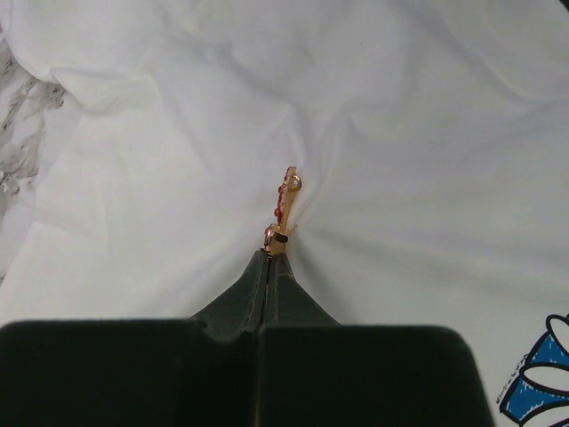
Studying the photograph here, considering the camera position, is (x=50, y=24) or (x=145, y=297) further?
(x=50, y=24)

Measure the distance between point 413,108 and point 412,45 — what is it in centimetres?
3.8

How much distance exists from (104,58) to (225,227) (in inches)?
5.28

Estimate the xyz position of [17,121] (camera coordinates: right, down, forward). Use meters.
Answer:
(-0.170, -0.061, 0.218)

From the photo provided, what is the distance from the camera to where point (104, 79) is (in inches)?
8.40

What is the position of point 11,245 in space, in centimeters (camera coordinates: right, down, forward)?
(-16.9, 1.7, 21.1)

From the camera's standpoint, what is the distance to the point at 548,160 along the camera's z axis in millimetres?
182

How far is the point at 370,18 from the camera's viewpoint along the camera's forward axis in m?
0.20

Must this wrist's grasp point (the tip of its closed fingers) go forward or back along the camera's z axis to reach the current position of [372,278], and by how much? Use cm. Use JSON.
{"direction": "forward", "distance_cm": 3.3}

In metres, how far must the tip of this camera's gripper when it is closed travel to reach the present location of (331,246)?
0.04

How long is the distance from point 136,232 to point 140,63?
10.4 cm

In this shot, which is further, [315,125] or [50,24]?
[50,24]

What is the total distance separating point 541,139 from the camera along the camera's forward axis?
7.25 inches

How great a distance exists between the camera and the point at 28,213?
0.21 metres

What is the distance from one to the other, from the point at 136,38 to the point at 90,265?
0.463 ft

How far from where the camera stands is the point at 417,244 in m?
0.18

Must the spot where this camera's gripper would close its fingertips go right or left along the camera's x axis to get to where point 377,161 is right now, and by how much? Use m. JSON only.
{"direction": "right", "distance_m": 0.055}

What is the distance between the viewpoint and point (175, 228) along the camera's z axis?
196 mm

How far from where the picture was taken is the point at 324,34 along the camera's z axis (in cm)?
20.5

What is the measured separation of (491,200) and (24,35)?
0.30m

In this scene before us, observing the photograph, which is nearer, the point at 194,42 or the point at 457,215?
the point at 457,215

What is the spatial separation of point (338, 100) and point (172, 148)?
0.10 metres

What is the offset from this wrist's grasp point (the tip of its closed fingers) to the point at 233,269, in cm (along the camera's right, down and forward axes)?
(-2.2, 0.9, 3.4)

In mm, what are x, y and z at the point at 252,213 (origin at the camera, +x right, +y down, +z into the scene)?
(-19, -2, 188)

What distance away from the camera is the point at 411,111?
0.633ft
